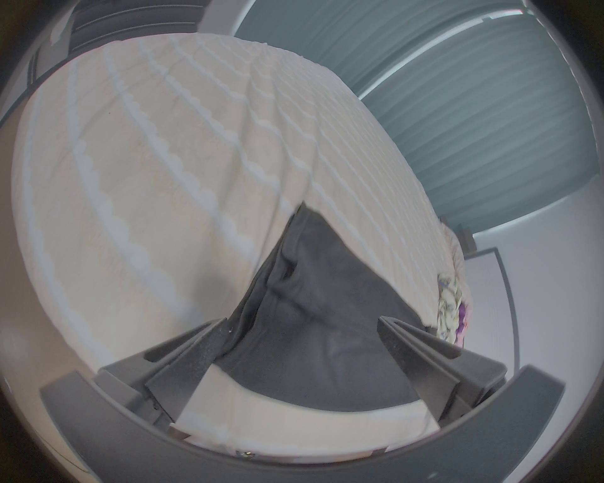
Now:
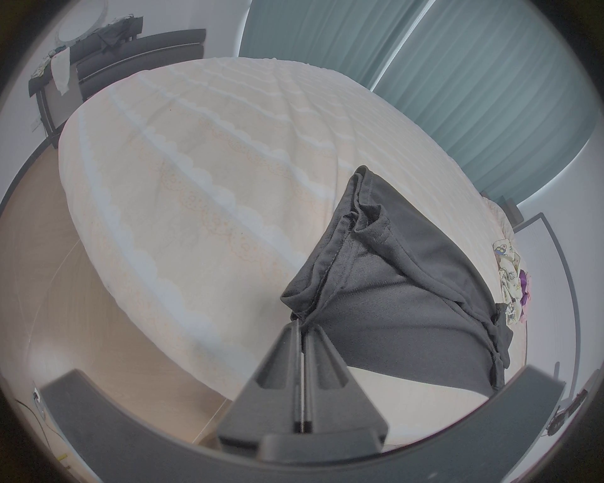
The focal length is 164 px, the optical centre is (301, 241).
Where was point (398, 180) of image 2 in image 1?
[347, 220]
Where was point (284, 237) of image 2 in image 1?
[196, 308]
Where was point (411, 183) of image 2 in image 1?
[363, 222]
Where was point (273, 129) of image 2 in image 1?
[214, 153]
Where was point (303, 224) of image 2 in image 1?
[218, 292]
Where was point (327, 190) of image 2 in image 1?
[255, 246]
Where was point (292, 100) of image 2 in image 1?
[256, 106]
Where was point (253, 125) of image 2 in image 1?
[191, 147]
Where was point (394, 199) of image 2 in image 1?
[331, 251]
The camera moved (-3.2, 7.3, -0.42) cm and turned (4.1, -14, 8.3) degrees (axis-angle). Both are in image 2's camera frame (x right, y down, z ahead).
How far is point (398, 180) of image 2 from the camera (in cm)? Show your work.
In image 1: (347, 220)
Lens distortion: too large to triangulate
Depth by eye ≈ 24.8 cm
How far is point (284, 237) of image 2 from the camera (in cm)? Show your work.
In image 1: (196, 308)
Lens distortion: too large to triangulate
Depth by eye ≈ 12.5 cm
